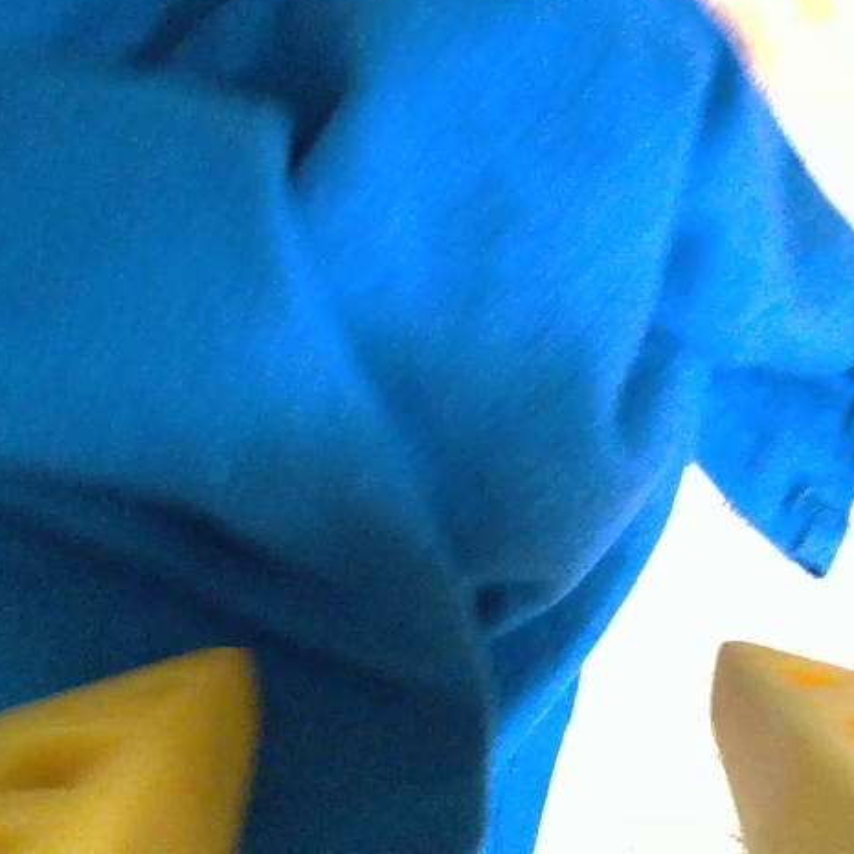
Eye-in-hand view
For this frame, decide whether the end effector is aligned with the blue cloth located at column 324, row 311 to within 3 centimeters. Reply YES or NO.

NO

After going 8 centimeters forward, am I still short of the blue cloth? Reply YES or NO.

NO

